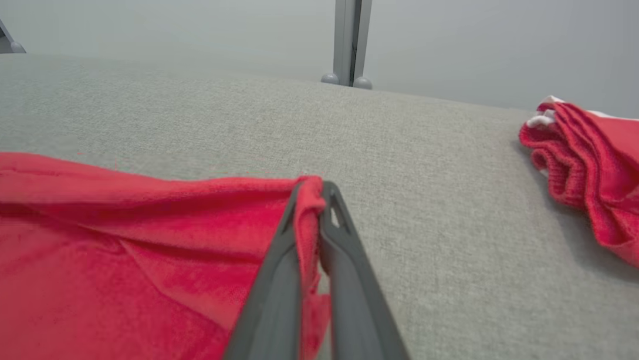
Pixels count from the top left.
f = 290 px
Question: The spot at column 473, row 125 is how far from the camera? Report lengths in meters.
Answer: 0.269 meters.

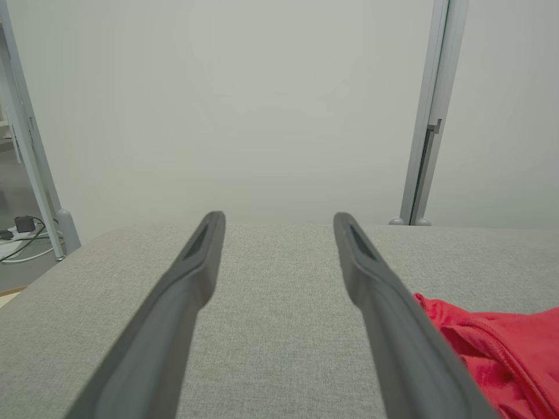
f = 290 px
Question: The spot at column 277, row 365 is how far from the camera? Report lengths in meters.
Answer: 0.239 meters.

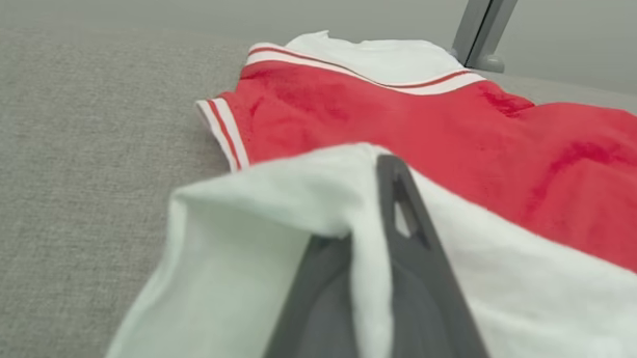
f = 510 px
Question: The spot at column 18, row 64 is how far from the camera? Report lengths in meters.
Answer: 0.291 meters.

